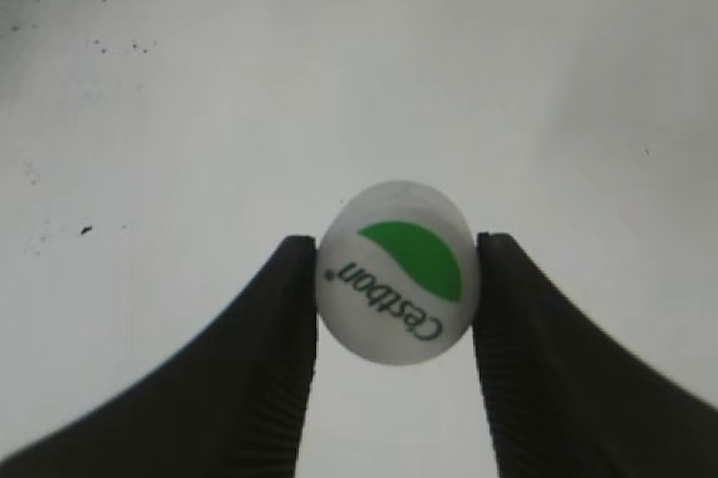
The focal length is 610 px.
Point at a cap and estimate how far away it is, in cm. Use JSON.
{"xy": [396, 272], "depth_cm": 10.6}
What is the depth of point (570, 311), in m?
0.089
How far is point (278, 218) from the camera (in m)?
0.182
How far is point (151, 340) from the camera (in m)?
0.191
